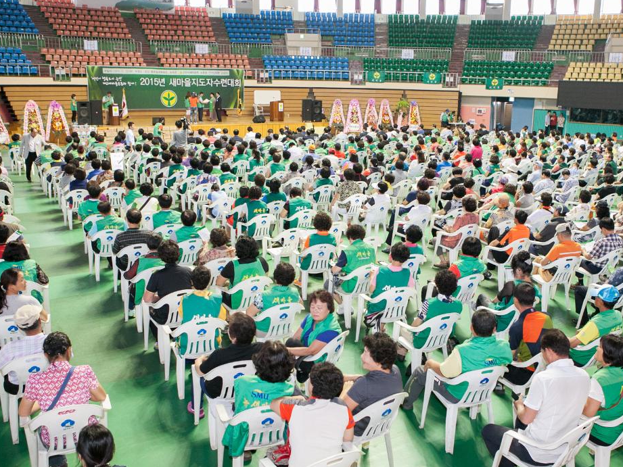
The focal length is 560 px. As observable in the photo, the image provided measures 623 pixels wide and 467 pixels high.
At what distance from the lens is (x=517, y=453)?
12.7ft

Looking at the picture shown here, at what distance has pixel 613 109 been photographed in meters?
25.2

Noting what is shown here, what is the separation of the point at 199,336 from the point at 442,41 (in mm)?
31636

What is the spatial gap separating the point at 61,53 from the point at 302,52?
38.5 ft

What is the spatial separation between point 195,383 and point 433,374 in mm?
2081

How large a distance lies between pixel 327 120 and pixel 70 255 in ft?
63.6

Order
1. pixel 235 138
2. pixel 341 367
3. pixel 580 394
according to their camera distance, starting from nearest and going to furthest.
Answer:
pixel 580 394
pixel 341 367
pixel 235 138

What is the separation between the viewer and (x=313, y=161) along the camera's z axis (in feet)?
43.5

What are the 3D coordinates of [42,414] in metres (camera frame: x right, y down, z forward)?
(-1.72, 1.17, 3.77)

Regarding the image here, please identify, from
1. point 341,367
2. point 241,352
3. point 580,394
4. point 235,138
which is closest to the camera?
point 580,394

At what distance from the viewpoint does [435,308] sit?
515cm

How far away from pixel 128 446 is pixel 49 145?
45.5 feet

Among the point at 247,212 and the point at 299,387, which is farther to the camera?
the point at 247,212

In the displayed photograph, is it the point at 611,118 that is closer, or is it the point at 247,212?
the point at 247,212

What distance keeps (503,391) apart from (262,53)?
27488 millimetres

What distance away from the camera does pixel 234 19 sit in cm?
3311

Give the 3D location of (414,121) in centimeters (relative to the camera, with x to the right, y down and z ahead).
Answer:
(518, -560, 2786)

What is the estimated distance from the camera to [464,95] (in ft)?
97.5

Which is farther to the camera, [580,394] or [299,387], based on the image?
[299,387]

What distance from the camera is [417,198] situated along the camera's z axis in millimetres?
9201

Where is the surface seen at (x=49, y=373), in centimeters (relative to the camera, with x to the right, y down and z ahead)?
(-178, 96, 400)

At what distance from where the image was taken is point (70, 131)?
19831 millimetres

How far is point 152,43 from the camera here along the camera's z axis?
29056mm
